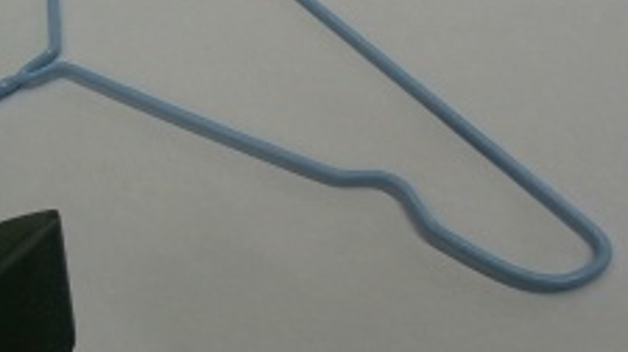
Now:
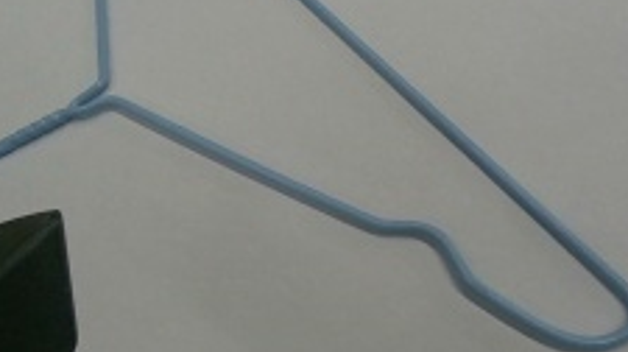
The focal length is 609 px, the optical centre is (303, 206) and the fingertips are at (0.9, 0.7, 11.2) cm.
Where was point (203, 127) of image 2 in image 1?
[158, 90]
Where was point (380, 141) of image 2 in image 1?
[339, 96]
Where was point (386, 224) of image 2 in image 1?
[344, 175]
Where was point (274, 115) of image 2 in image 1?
[232, 77]
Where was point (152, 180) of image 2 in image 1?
[104, 143]
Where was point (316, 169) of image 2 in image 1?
[274, 125]
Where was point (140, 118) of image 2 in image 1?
[93, 84]
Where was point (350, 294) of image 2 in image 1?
[308, 245]
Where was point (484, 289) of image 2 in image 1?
[447, 234]
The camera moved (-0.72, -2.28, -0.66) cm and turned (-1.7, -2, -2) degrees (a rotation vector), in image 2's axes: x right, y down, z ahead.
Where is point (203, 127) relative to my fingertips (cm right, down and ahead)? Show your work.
In image 1: (158, 90)
Lens distortion: small
Without the rotation = (158, 90) rotated by (1.7, 2, 2) degrees = (184, 67)
Shift in y = 67 - 127 = -60 px
Pixels from centre = 67 - 206 = -139 px
Depth = (focal length × move down - pixels from centre × move ahead) / shift = (609 × (-2.28) - (-139) × (-0.66)) / (-60) = (-1388.52 - 91.74) / (-60) = -1480.26 / (-60) = 24.7 cm
Right of the camera = (x - centre x) × depth / focal length = (203 - 303) × 24.7 / 609 = -4.1 cm
Down from the camera = (y - centre y) × depth / focal length = (127 - 206) × 24.7 / 609 = -3.2 cm
From the fingertips = (right, down, depth) - fingertips = (-4.1, -3.2, 24.7) - (0.9, 0.7, 11.2) = (-5.0, -3.9, 13.5) cm
Would closing now pinch that exact spot? no
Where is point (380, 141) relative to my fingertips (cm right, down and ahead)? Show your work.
In image 1: (339, 96)
Lens distortion: small
Without the rotation = (339, 96) rotated by (1.7, 2, 2) degrees = (365, 79)
Shift in y = 79 - 141 = -62 px
Pixels from centre = 79 - 206 = -127 px
Depth = (focal length × move down - pixels from centre × move ahead) / shift = (609 × (-2.28) - (-127) × (-0.66)) / (-62) = (-1388.52 - 83.82) / (-62) = -1472.34 / (-62) = 23.7 cm
Right of the camera = (x - centre x) × depth / focal length = (380 - 303) × 23.7 / 609 = 3.0 cm
Down from the camera = (y - centre y) × depth / focal length = (141 - 206) × 23.7 / 609 = -2.5 cm
From the fingertips = (right, down, depth) - fingertips = (3.0, -2.5, 23.7) - (0.9, 0.7, 11.2) = (2.1, -3.2, 12.5) cm
Would closing now pinch that exact spot? no
